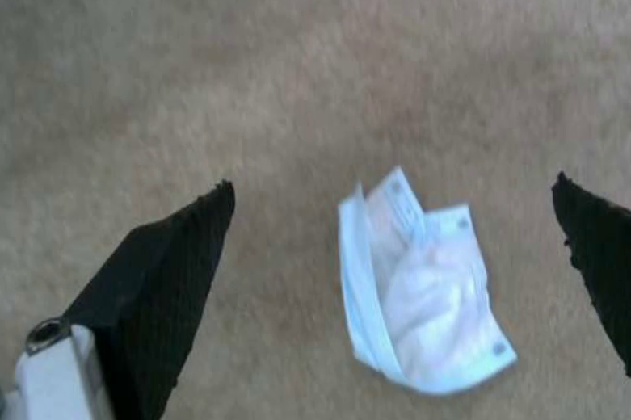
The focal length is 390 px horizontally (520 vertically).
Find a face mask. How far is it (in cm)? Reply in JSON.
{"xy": [421, 323], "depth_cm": 22.9}
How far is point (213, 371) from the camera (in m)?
0.251
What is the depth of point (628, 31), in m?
0.325
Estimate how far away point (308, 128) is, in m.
0.323
